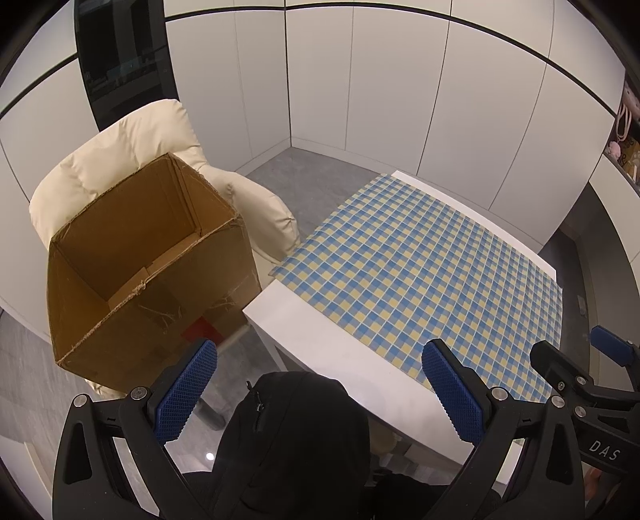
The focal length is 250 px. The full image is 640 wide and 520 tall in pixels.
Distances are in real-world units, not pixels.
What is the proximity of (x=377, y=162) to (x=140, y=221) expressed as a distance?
1308 mm

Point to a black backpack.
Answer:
(296, 431)

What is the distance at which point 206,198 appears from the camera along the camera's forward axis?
36.0cm

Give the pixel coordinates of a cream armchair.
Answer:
(120, 152)

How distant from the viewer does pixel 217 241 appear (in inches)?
10.00

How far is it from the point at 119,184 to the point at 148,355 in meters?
0.303

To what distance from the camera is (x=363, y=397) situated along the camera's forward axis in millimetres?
304

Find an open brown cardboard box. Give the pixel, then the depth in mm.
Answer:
(143, 260), 447 mm

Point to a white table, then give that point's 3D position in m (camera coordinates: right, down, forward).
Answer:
(320, 344), at (0.003, 0.107, 0.348)

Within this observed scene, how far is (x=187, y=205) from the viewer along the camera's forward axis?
1.519 ft

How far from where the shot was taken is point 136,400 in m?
0.056

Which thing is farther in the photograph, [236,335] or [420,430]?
[236,335]

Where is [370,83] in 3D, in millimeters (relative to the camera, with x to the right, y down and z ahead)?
(271, -969, 980)

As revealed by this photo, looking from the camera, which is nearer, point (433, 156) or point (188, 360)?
point (188, 360)

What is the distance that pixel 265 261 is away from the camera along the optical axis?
1.623 feet

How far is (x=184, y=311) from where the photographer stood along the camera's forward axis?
0.270 m

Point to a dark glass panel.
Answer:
(120, 60)

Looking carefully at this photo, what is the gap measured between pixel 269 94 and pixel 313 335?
4.611ft

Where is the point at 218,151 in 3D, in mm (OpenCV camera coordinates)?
(-527, -627, 1108)

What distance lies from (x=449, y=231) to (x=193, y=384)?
544 millimetres

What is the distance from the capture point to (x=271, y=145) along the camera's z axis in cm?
142.9

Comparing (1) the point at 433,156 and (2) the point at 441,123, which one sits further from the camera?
(1) the point at 433,156
